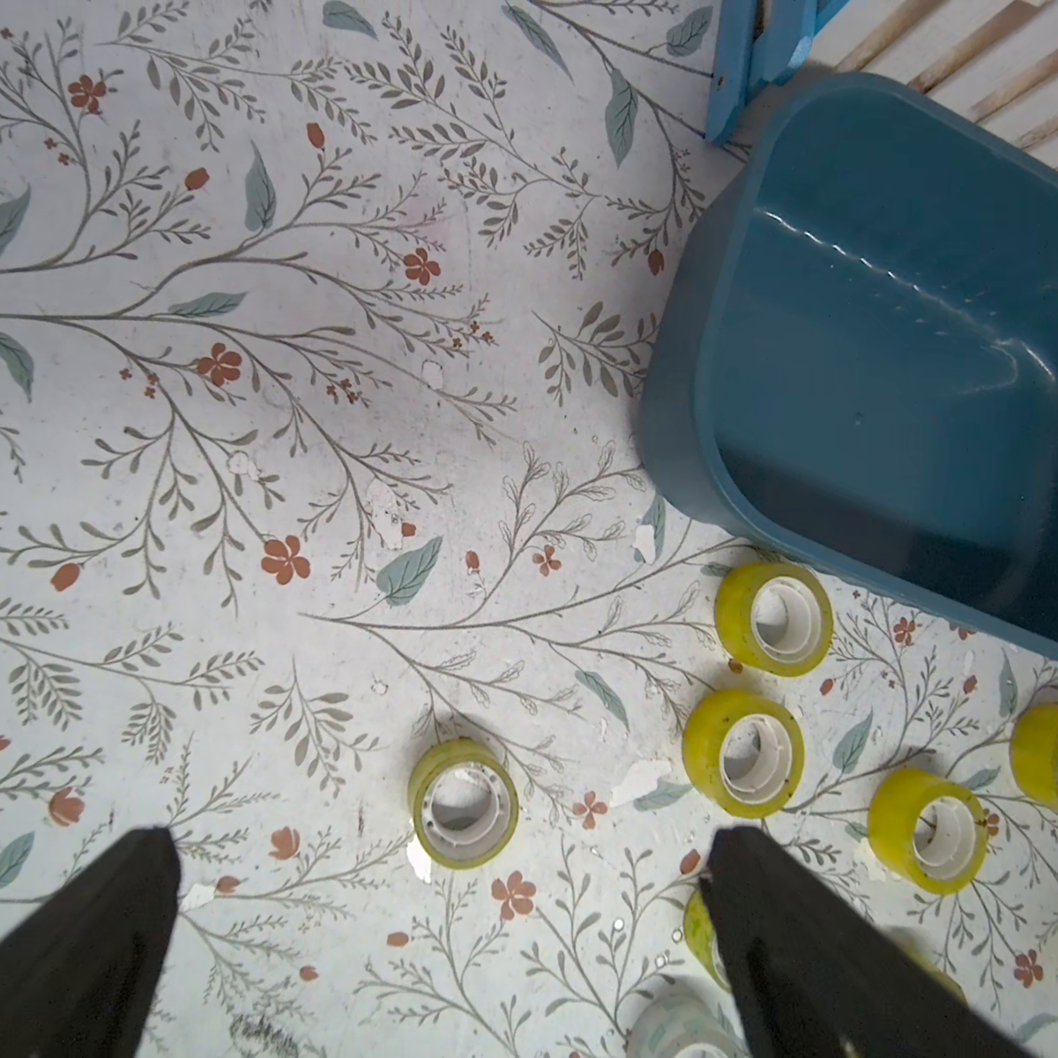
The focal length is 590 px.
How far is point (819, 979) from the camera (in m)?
0.070
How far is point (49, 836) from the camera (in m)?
0.221
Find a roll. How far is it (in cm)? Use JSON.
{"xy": [461, 795], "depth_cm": 24.8}
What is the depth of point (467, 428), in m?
0.251
